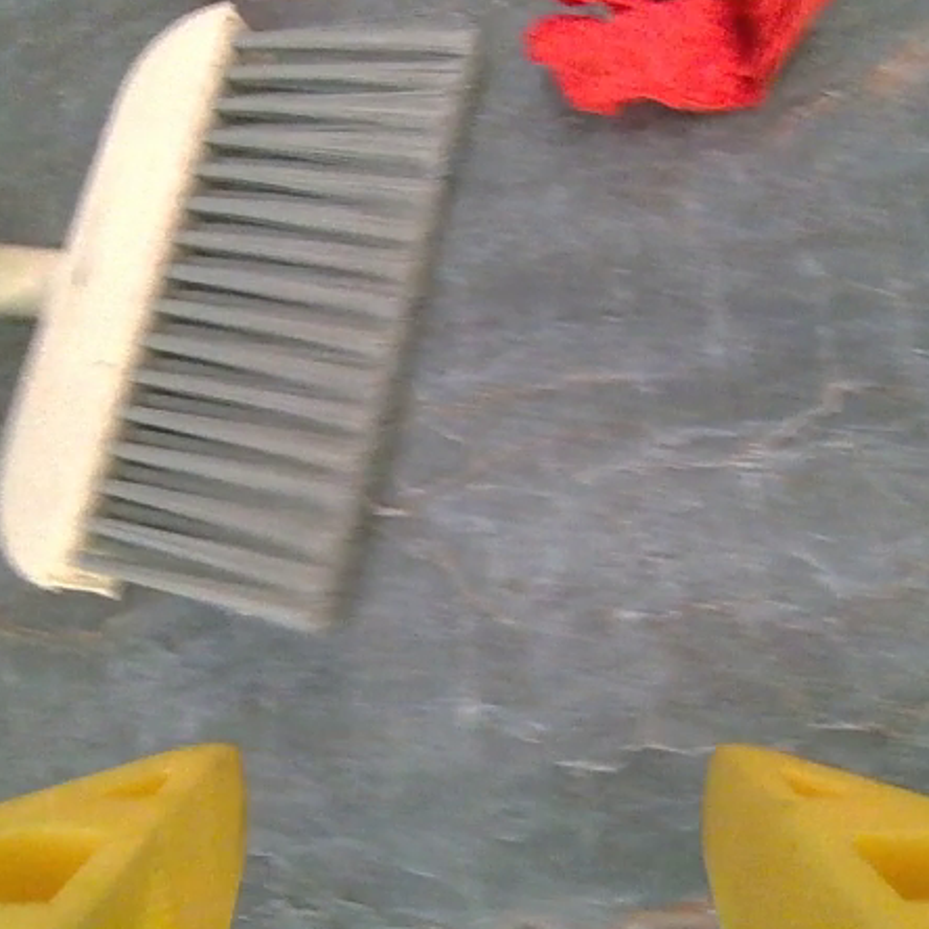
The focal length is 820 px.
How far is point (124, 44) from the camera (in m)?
0.263
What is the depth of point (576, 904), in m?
0.158
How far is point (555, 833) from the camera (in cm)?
16.3
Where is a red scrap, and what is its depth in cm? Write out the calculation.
Pixel: (685, 44)
Edge pixels: (528, 48), (791, 48)
Size in pixels = 791 - 528 = 263 px
Real size ≈ 5.5 cm
Depth = focal length * real size / size in pixels = 820 * 5.5 / 263 = 17.1 cm
